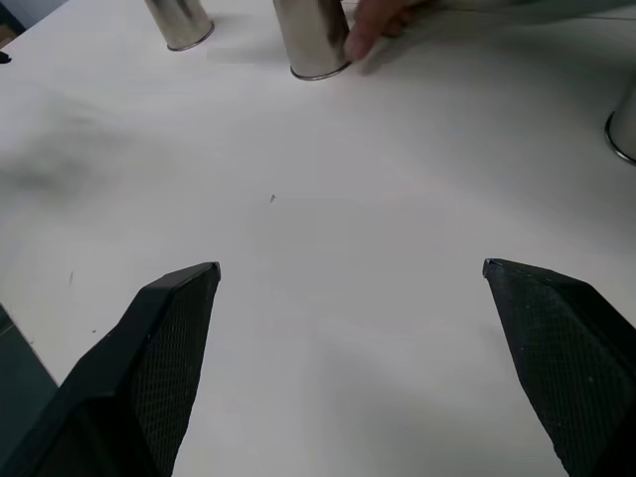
Input: please estimate depth for the surface at [161, 47]
Measure in cm.
Output: 45.0 centimeters
Input: i need the depth for the surface at [573, 367]
Measure in cm.
Output: 6.8 centimeters
Input: Which is further into the scene, the surface at [115, 131] or the surface at [163, 294]?
Output: the surface at [115, 131]
Input: How far is it from the surface at [163, 294] over to the surface at [161, 47]? Measure in cm.
Output: 46.7 centimeters
Input: distance from camera to the surface at [305, 35]? Measure in cm.
Output: 29.1 centimeters
Input: How far is the surface at [360, 96] to the surface at [73, 285]? Measure in cm.
Output: 24.8 centimeters
